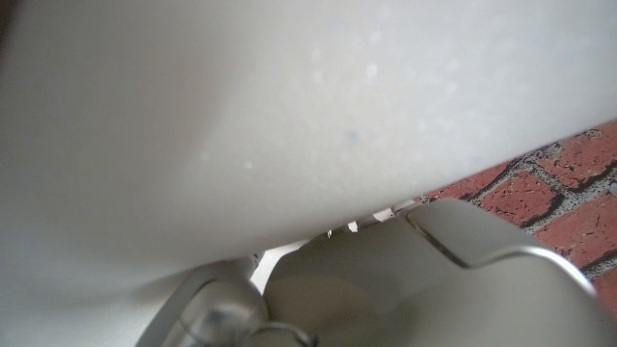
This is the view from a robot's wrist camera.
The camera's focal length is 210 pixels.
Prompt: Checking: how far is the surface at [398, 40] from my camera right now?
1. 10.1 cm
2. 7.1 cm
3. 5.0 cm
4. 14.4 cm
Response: 3.

